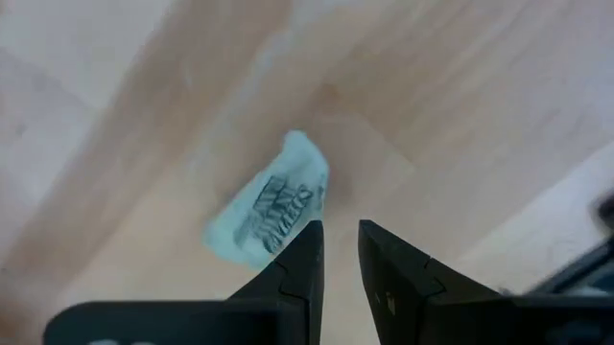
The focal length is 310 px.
Is pixel (146, 18) or pixel (315, 189) the nearer one?
Pixel (146, 18).

distance camera pixel (53, 163)
105 mm.

Please compare pixel (351, 69) and pixel (129, 286) and say which is nearer to the camera.
Pixel (351, 69).

Could you estimate how far pixel (67, 28) is from the camera?
88 mm.

Say the depth of pixel (377, 143).
109 mm.

Estimate the real-world distance between pixel (67, 28) and pixel (129, 286).
99 mm.

